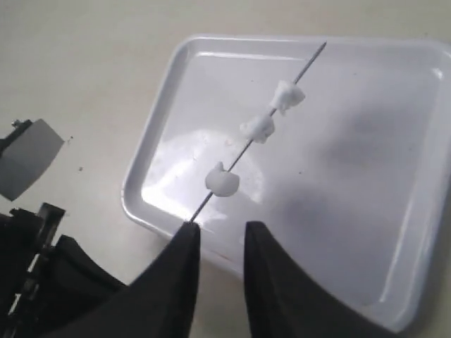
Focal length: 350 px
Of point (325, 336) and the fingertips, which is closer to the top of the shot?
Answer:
The fingertips are closer to the top edge than point (325, 336).
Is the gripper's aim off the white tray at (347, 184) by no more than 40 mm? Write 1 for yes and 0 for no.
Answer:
0
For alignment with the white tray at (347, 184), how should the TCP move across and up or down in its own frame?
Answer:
It's 86 mm to the right and 31 mm down in the gripper's frame.
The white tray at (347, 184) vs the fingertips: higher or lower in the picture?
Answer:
The white tray at (347, 184) is higher in the picture.
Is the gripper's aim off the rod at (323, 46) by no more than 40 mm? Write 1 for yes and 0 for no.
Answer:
0
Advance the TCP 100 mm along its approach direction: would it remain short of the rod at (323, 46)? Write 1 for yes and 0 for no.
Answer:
1
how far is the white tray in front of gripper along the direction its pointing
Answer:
114 mm from the fingertips.
